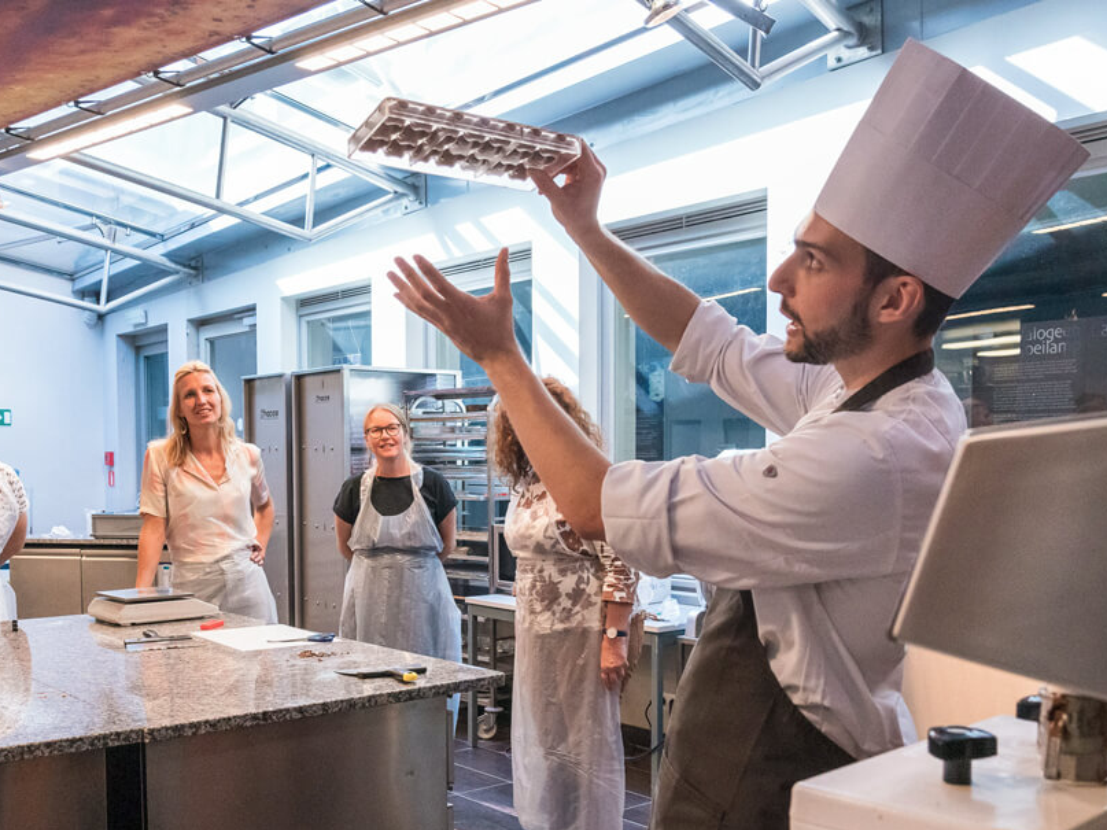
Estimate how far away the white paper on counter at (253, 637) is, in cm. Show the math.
Opposite edges: (211, 641), (311, 631)
Actual size ≈ 27.1 cm
Apparent size = √((311 − 211)² + (641 − 631)²) = 100 px
Focal length ≈ 1060 px
Distance = focal length × actual size / apparent size = 1060 × 27.1 / 100 = 287.3 cm
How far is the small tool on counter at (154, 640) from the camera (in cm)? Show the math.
Opposite edges: (123, 642), (192, 637)
Actual size ≈ 18.2 cm
Apparent size = √((192 − 123)² + (642 − 637)²) = 69 px
Distance = focal length × actual size / apparent size = 1060 × 18.2 / 69 = 279.6 cm
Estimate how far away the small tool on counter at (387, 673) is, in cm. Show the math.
Opposite edges: (339, 675), (427, 670)
Actual size ≈ 19.4 cm
Apparent size = √((427 − 339)² + (675 − 670)²) = 88 px
Distance = focal length × actual size / apparent size = 1060 × 19.4 / 88 = 233.7 cm
